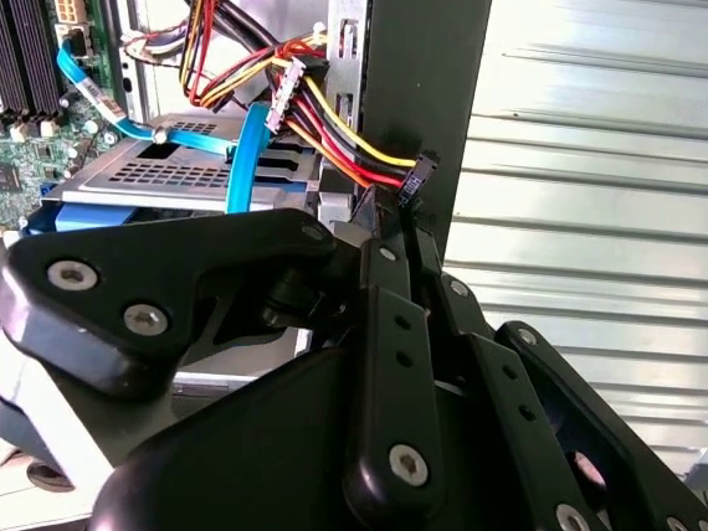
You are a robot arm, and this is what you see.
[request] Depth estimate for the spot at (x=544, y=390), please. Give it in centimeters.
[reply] approximately 11.0 centimetres
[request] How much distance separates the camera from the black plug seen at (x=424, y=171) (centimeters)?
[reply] approximately 14.8 centimetres
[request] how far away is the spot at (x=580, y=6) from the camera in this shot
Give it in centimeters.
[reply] approximately 30.3 centimetres
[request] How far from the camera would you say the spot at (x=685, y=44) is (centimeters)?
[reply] approximately 31.3 centimetres
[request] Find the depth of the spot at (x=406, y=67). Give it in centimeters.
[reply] approximately 15.5 centimetres
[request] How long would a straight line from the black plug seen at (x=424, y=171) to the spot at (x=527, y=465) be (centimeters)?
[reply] approximately 9.5 centimetres
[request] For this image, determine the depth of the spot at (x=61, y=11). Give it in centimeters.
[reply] approximately 28.0 centimetres
